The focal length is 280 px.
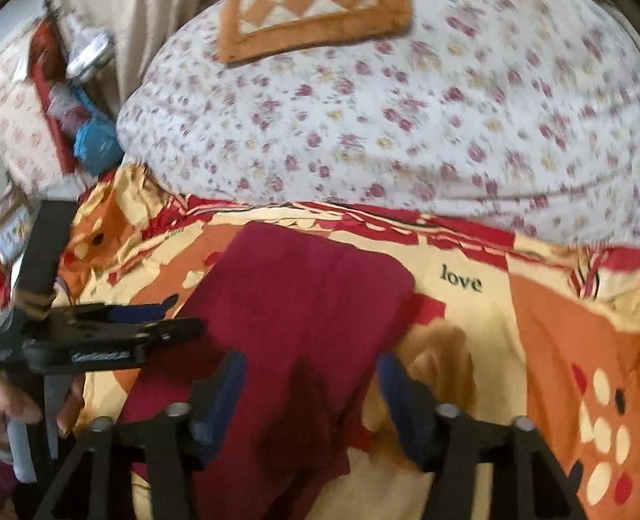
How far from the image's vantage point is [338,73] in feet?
1.33

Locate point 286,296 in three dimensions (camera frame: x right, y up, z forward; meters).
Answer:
(-0.027, -0.029, 0.218)

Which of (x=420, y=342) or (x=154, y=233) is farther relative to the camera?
(x=154, y=233)

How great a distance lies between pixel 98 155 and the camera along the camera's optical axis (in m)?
0.79

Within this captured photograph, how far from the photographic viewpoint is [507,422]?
14.8cm

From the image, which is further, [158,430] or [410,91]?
[410,91]

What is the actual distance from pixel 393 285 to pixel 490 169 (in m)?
0.27

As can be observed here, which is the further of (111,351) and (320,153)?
(320,153)

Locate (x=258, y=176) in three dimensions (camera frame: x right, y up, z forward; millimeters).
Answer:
(-114, 160, 500)

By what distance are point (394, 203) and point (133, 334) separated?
1.262 ft

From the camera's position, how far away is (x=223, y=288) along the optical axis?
241 mm

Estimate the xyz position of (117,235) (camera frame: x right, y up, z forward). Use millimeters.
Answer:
(-463, 68, 510)

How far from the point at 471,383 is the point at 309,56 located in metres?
0.55

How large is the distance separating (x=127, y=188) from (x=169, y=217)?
7.03 inches

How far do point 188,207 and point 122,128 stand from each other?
1.674ft

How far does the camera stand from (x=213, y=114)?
0.54 m

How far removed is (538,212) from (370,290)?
322 millimetres

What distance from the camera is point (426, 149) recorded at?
1.197 feet

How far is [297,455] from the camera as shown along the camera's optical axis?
0.12 m

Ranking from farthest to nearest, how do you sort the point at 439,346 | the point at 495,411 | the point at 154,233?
the point at 154,233 > the point at 439,346 > the point at 495,411

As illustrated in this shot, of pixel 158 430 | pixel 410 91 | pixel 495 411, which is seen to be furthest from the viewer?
pixel 410 91

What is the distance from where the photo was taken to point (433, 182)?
369 millimetres

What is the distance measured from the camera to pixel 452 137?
0.35 metres
